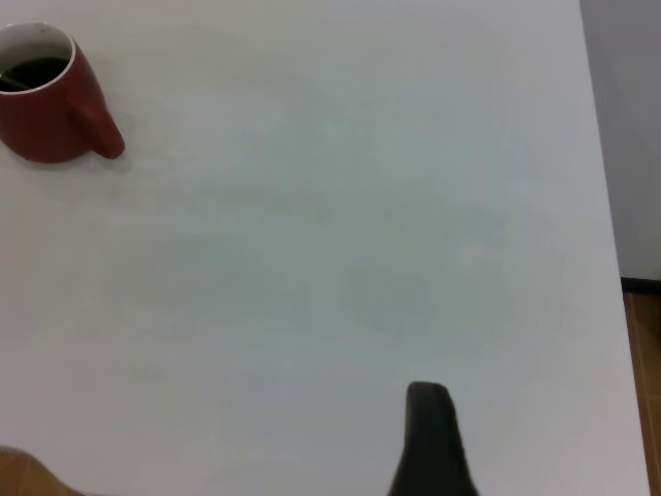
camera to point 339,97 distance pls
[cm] About 62cm.
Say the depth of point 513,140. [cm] I'd estimate 61cm.
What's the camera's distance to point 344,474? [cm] Point 344,474 sits about 46cm away.
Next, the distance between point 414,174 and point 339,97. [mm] The distance is about 111mm.
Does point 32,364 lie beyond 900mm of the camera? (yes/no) no
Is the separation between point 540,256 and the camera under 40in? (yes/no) yes
